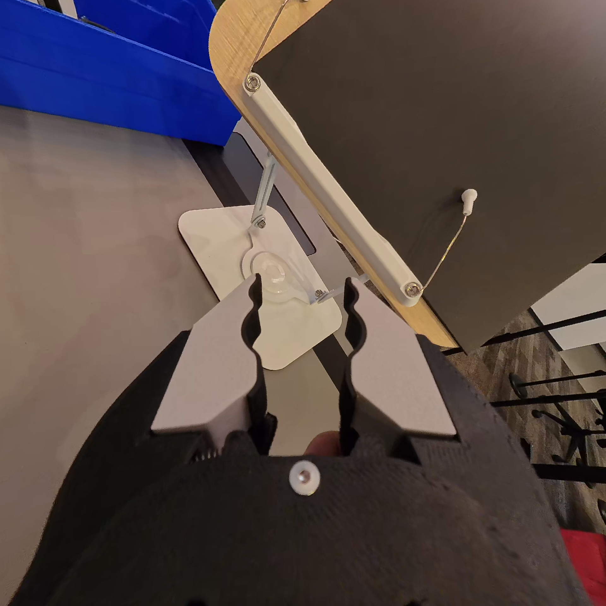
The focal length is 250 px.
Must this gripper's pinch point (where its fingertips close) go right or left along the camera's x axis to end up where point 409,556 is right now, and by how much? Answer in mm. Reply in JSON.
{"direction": "right", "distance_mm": 17}

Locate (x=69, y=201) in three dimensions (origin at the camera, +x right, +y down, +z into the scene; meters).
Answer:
(-0.230, -0.101, 0.251)

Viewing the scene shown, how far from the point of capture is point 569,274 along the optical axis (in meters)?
0.20

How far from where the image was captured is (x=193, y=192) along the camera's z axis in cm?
33.9

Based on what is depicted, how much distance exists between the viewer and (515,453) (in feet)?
0.19

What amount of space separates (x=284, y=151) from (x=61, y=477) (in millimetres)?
284

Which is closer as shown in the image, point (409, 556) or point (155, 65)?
point (409, 556)

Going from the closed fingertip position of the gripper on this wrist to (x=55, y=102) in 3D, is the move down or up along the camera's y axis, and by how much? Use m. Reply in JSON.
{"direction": "up", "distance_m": 0.196}

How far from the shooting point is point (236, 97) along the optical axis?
20.4 centimetres

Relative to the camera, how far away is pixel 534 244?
0.20 m

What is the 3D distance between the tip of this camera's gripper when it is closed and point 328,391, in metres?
0.22

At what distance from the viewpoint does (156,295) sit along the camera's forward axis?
26.0cm

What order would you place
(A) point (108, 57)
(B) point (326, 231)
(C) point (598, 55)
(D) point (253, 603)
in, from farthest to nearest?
1. (B) point (326, 231)
2. (A) point (108, 57)
3. (C) point (598, 55)
4. (D) point (253, 603)

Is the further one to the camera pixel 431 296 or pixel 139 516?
pixel 431 296

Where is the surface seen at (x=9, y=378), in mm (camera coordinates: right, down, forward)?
(-209, 54, 181)

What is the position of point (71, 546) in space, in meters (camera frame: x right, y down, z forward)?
(-0.040, 0.042, 0.044)

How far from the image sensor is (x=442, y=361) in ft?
0.27

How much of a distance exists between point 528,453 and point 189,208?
2800mm

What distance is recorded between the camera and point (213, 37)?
20.1 cm

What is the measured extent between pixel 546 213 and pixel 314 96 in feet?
0.68

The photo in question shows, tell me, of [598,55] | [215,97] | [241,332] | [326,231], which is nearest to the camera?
[241,332]

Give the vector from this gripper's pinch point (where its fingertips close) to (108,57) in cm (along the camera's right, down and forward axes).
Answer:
(-18.9, -22.4, 9.4)

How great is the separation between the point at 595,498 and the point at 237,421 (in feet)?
13.11

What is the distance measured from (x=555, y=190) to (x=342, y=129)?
176 mm

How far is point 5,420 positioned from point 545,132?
0.45 m

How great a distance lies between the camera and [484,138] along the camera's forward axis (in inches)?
7.88
